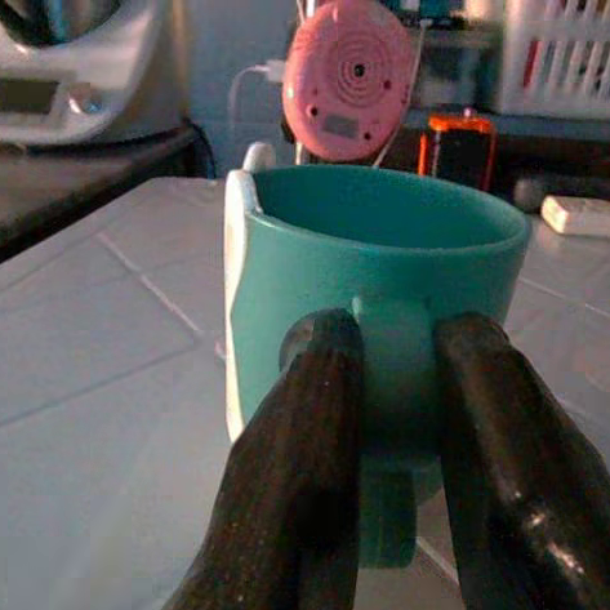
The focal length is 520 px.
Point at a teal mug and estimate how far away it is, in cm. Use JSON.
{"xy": [375, 284], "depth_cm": 10.4}
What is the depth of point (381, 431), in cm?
8.3
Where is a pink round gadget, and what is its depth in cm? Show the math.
Pixel: (363, 78)
Edges: (286, 64), (411, 95)
Apparent size = √((411 − 286)² + (95 − 64)²) = 129 px
Physical size ≈ 13.0 cm
Depth = focal length × physical size / apparent size = 520 × 13.0 / 129 = 52.4 cm
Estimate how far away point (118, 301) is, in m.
0.31
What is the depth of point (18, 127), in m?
0.63
